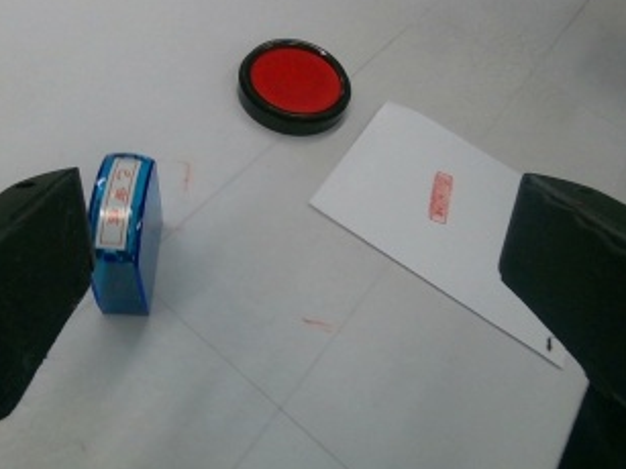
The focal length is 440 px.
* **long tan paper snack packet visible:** no
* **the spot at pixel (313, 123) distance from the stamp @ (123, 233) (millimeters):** 140
